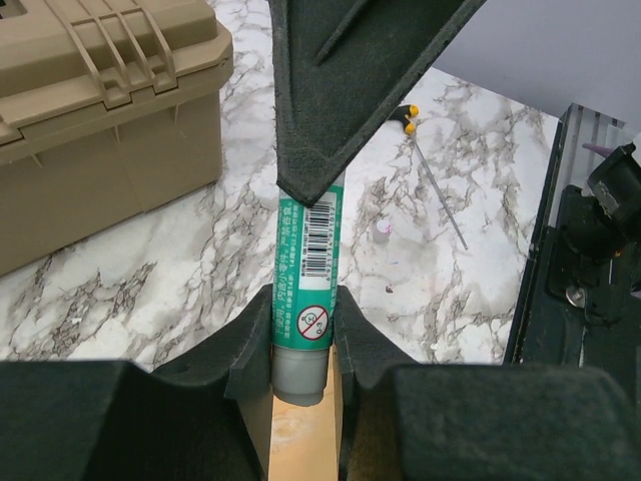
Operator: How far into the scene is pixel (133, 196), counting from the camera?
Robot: Approximately 41.5 centimetres.
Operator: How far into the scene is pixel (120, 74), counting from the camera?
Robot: Approximately 29.3 centimetres.
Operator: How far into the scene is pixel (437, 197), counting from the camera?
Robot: Approximately 52.7 centimetres.
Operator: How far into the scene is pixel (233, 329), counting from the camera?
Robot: Approximately 10.1 centimetres.
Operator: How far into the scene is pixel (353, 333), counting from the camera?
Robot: Approximately 9.8 centimetres.
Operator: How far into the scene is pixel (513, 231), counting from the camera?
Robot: Approximately 51.3 centimetres.
